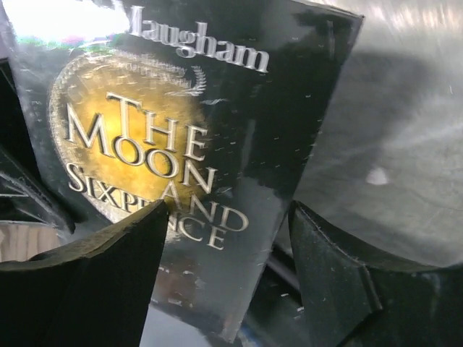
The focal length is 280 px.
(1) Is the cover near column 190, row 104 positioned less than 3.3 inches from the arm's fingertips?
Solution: Yes
